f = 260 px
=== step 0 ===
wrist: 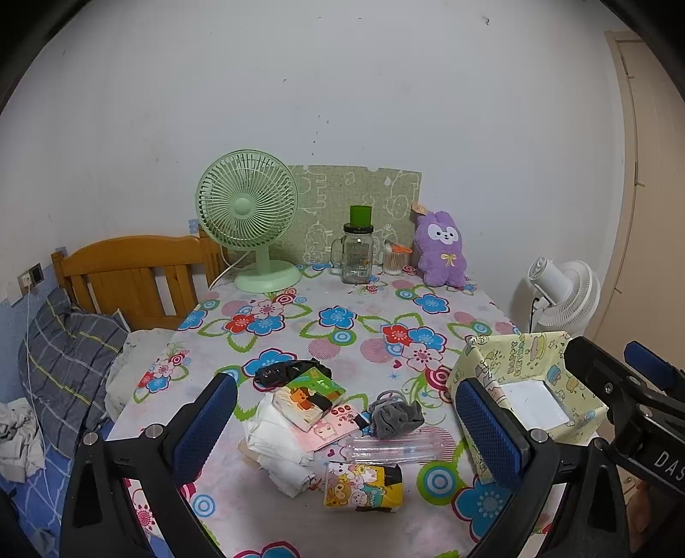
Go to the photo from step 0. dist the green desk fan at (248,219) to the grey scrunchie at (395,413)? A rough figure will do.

~42 cm

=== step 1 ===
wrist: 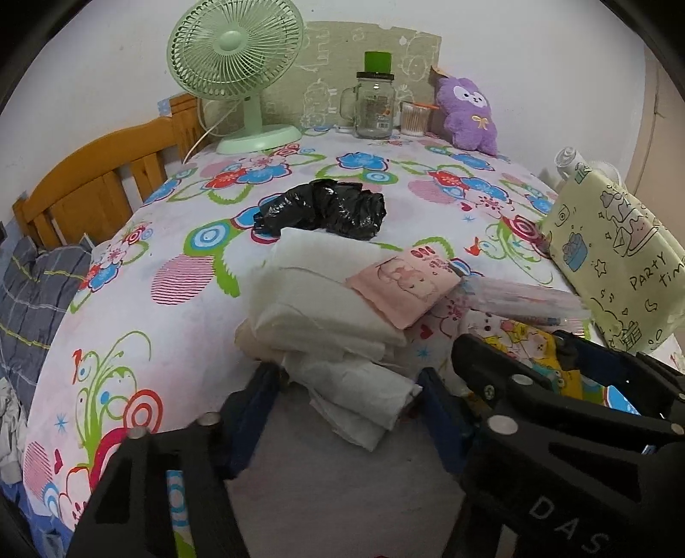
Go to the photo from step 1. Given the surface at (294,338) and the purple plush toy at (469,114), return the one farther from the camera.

the purple plush toy at (469,114)

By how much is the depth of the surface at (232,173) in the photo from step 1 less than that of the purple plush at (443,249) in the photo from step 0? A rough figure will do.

32 cm

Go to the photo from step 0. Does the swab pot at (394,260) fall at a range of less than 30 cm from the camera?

no

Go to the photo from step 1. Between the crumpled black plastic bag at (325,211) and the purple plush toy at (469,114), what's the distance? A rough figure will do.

~48 cm

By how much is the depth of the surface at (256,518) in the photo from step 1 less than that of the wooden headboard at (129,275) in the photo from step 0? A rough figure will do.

61 cm

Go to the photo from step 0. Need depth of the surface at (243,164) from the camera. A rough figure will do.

~42 cm

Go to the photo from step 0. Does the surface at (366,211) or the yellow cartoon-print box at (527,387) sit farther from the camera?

the surface at (366,211)

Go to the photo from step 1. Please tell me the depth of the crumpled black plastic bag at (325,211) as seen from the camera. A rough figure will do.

~19 cm

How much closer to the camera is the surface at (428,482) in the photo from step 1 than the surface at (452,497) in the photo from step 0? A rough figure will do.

11 cm

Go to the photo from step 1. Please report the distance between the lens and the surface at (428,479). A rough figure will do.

~9 cm

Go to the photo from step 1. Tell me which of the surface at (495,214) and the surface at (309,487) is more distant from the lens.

the surface at (495,214)

